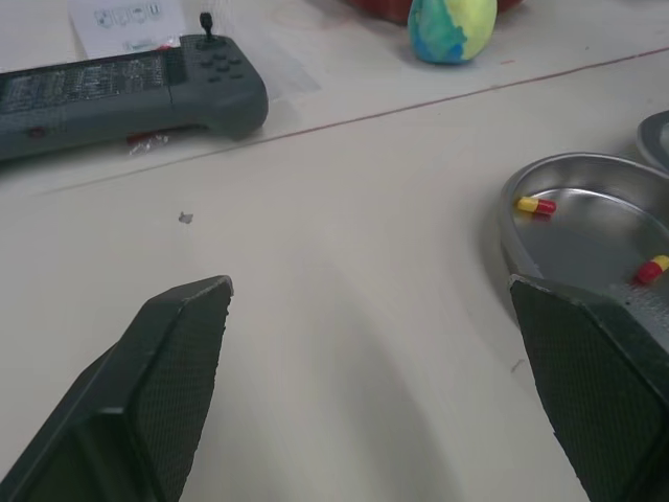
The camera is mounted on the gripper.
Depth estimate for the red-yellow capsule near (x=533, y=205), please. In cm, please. 22.2
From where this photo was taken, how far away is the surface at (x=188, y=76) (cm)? 24.4
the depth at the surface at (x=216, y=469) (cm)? 13.6
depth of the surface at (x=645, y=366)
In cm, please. 6.0
